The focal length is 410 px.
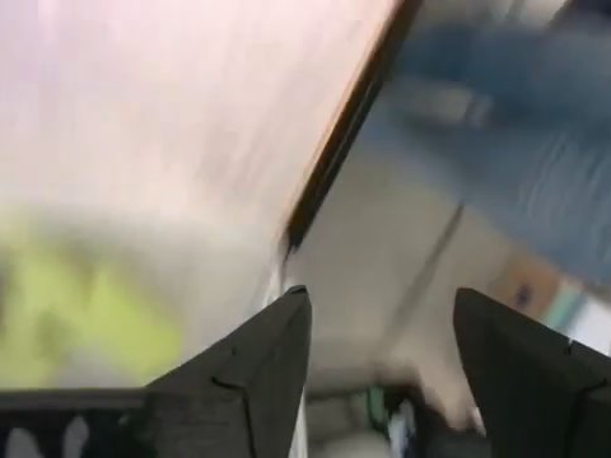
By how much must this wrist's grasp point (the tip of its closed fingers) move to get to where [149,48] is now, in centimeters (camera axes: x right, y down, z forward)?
(-8.4, -9.4, 6.7)

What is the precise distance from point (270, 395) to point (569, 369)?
0.048 metres

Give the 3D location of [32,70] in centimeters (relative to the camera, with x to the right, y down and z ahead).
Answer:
(-9.9, -5.8, 16.0)

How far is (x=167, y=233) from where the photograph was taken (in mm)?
217

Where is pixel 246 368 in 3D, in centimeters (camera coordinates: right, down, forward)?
(-0.9, 2.2, 6.5)

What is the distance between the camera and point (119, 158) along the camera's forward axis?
19.0 cm

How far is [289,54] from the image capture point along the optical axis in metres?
0.208

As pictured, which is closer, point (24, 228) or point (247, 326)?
point (247, 326)

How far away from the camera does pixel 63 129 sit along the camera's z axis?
174 millimetres

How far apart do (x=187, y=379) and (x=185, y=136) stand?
0.523ft

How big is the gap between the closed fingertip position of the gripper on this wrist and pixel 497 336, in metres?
0.035

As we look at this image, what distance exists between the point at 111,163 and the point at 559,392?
0.615ft

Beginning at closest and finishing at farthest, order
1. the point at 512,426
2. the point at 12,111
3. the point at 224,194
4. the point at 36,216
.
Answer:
1. the point at 512,426
2. the point at 12,111
3. the point at 36,216
4. the point at 224,194

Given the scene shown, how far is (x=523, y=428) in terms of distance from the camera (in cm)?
6.8

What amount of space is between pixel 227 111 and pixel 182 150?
0.094 feet

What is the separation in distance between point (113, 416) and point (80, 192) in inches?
6.86

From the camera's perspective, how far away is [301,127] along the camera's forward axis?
234 millimetres

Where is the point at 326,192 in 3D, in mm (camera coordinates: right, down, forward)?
(15, -24, 273)

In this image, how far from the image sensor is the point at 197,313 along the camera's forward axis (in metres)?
0.252

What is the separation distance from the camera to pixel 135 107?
18.4 centimetres

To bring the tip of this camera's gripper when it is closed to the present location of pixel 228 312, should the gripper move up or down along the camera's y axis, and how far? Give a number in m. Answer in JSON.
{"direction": "down", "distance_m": 0.033}

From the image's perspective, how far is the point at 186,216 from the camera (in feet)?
0.723

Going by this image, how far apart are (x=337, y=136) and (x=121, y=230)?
0.130 m

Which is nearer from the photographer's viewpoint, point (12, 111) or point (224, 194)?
point (12, 111)

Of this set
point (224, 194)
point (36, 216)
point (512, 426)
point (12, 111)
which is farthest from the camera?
point (224, 194)

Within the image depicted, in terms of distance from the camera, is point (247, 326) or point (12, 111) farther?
point (12, 111)

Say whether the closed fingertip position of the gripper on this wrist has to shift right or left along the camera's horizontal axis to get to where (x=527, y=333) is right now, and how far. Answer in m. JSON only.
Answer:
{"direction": "right", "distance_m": 0.020}
